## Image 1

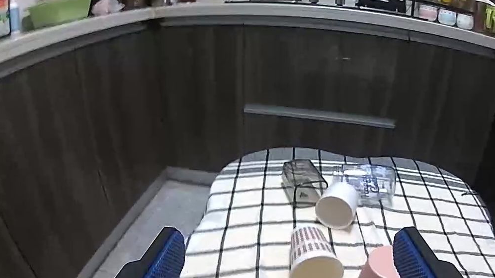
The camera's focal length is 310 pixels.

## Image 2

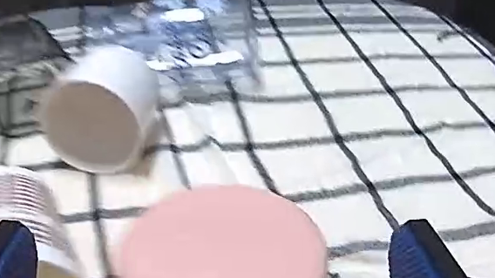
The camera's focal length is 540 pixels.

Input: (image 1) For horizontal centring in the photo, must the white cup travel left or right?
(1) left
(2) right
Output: (1) left
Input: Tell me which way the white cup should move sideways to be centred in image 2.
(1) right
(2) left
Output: (1) right
